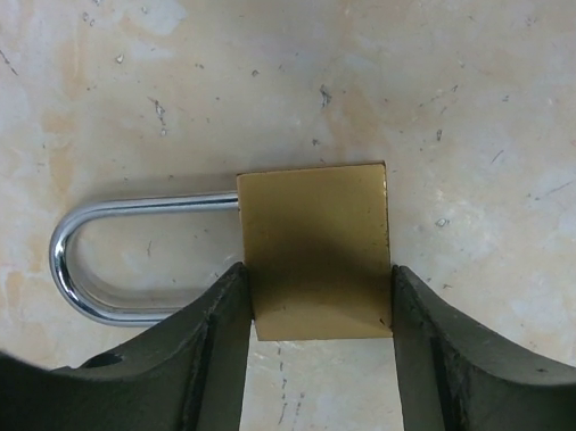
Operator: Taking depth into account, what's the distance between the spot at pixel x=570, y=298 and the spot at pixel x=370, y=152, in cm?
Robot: 8.4
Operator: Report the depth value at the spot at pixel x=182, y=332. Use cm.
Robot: 9.2
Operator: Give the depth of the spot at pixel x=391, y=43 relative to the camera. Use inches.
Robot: 5.2
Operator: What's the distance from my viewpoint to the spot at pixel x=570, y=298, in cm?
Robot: 14.2
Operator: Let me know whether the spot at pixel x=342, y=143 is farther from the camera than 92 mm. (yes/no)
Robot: Yes.
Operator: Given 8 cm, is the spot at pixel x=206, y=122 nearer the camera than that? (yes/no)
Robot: No.
